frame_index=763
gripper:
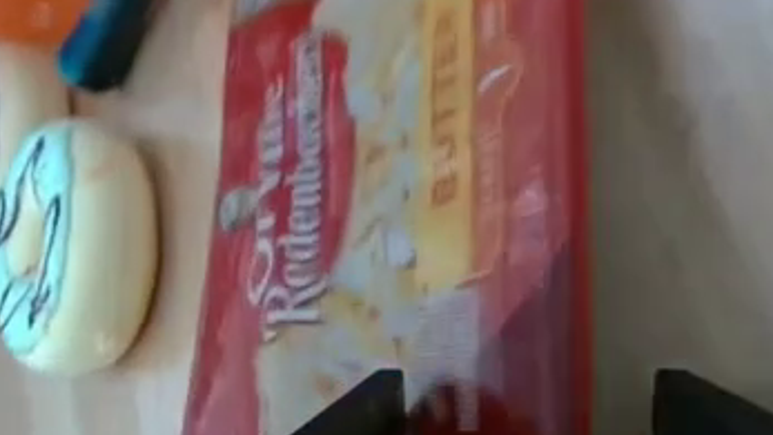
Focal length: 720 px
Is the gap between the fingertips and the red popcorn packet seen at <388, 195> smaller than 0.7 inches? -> no
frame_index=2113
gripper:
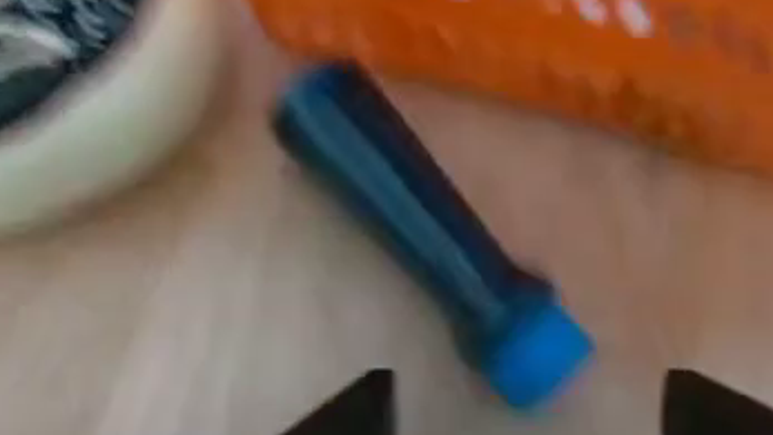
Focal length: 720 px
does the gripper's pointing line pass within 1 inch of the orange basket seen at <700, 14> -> no
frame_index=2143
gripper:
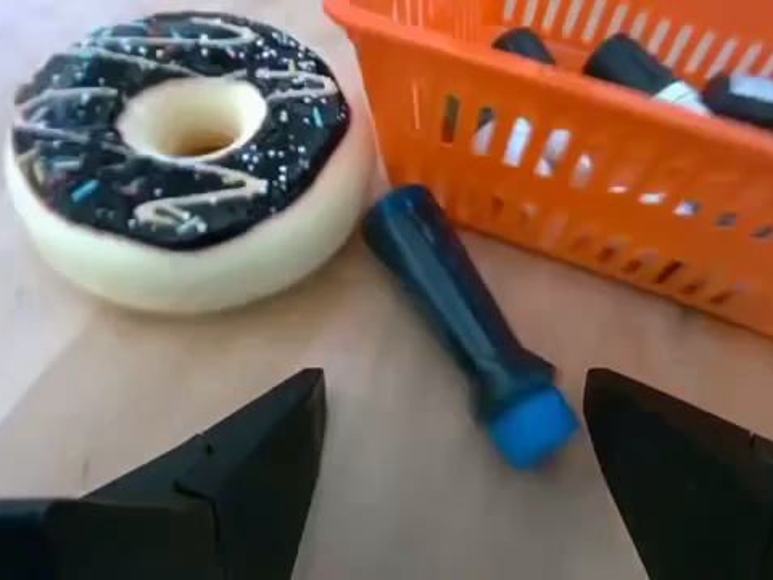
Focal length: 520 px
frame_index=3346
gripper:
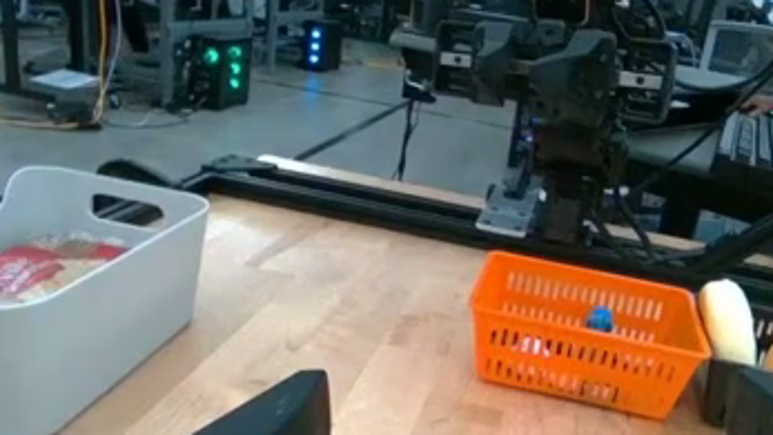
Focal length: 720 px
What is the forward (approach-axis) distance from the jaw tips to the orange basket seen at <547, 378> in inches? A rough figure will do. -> 13
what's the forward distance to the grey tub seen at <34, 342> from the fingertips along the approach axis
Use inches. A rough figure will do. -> 8
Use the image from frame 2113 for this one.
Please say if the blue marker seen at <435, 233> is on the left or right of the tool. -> left
